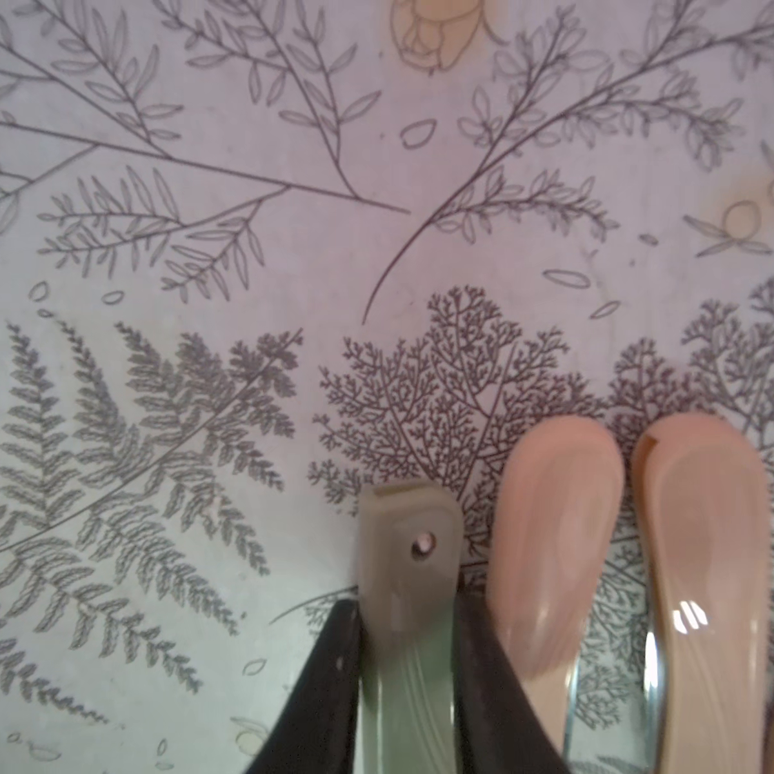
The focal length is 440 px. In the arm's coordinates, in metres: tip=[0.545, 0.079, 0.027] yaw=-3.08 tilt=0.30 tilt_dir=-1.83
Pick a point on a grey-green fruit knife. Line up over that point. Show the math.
Grey-green fruit knife: pixel (407, 543)
Spot straight below the gripper: (407, 633)
Offset right in the picture: about -0.001 m
Offset up in the picture: about 0.025 m
Picture right, in the arm's axes = (cos(yaw), sin(yaw)) = (cos(-3.08), sin(-3.08)) = (-0.998, -0.062)
Picture up, in the arm's axes = (-sin(yaw), cos(yaw)) = (0.062, -0.998)
Move = offset right * picture right + offset up * picture up = -0.001 * (-0.998, -0.062) + 0.025 * (0.062, -0.998) = (0.003, -0.025) m
Target = tip + move = (0.545, 0.079) + (0.003, -0.025) = (0.548, 0.054) m
Distance to move = sqrt(0.003^2 + (-0.025)^2) = 0.025 m
Lined up already (within 0.02 m)? 0.025 >= 0.02, so no
